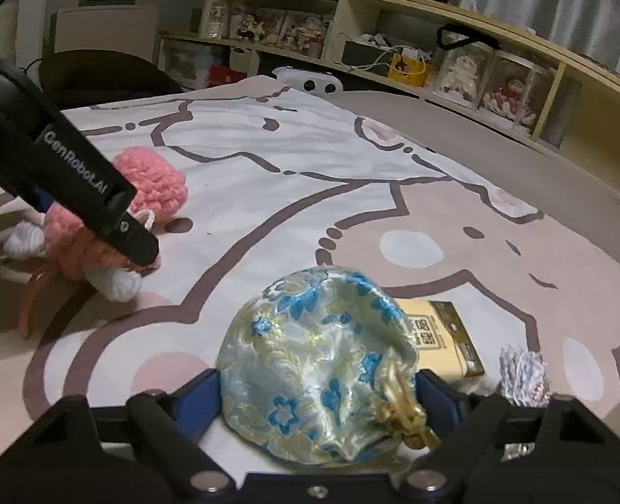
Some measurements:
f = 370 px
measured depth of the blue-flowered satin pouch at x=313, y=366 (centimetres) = 12.3
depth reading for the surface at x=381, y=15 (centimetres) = 116.3
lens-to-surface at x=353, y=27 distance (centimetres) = 109.5
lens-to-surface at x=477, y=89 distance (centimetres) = 95.6
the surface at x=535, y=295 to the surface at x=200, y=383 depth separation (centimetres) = 16.2
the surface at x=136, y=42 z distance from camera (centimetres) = 142.0
